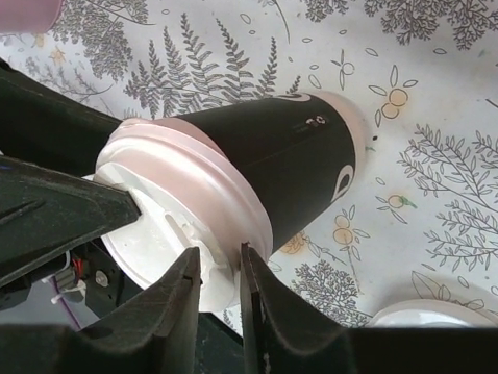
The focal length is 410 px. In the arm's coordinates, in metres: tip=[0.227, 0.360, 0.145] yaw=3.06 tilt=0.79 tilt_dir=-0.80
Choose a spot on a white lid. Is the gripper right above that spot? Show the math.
White lid: pixel (194, 199)
Where the gripper would land: (225, 252)
Gap right in the image ≈ -0.011 m
Gap up in the image ≈ 0.020 m
Image right, in the arm's axes = (cos(yaw), sin(yaw)) = (cos(3.06), sin(3.06)) = (-0.997, 0.082)
Image up, in the arm's axes = (-sin(yaw), cos(yaw)) = (-0.082, -0.997)
Move = gap right · image right + gap up · image up = -0.011 · (-0.997, 0.082) + 0.020 · (-0.082, -0.997) = (0.009, -0.021) m
New position = tip + move = (0.227, 0.360) + (0.009, -0.021) = (0.236, 0.339) m
Distance to move = √(0.009² + (-0.021)²) = 0.023 m
Lined up (within 0.02 m)? 0.023 ≥ 0.02, so no
